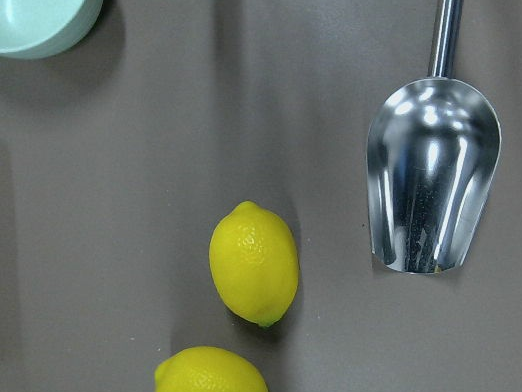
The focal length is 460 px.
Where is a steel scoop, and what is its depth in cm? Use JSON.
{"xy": [431, 176], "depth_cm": 34.6}
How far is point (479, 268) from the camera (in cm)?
37.3
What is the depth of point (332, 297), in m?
0.38
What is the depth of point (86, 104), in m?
0.40
